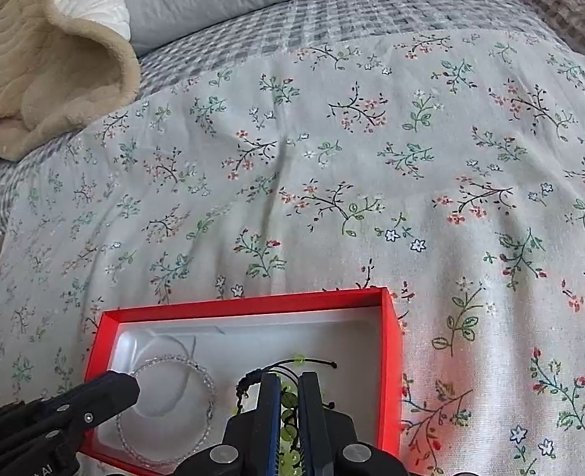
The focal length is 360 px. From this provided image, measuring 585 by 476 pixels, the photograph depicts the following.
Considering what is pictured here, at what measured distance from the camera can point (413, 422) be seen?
160 millimetres

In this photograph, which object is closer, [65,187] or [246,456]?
[246,456]

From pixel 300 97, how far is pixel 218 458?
1.077 ft

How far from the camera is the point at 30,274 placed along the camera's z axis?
37.3cm

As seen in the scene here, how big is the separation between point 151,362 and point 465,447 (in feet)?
0.597

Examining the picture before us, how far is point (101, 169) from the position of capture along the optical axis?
0.433 metres

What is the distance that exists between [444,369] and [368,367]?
0.184ft

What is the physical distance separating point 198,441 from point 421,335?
13.1cm

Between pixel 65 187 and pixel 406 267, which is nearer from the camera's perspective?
pixel 406 267

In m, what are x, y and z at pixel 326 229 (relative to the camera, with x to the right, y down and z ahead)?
(0.023, -0.006, 0.243)

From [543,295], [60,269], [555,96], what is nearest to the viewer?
[543,295]

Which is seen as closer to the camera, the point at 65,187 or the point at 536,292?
the point at 536,292

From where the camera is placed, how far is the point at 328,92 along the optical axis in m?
0.329

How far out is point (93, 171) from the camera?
17.30 inches

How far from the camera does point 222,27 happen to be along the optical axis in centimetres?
56.2

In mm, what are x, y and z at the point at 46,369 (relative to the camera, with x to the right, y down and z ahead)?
(-238, 117, 270)

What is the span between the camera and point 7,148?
703 millimetres

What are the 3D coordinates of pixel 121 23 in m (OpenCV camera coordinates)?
(-0.284, -0.378, 0.486)

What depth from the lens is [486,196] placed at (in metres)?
0.219

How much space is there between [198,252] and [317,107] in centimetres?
17.8

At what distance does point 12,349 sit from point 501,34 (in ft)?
2.069

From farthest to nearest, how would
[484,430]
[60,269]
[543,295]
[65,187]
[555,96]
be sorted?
[65,187] > [60,269] > [555,96] > [543,295] > [484,430]

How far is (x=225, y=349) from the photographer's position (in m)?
0.178
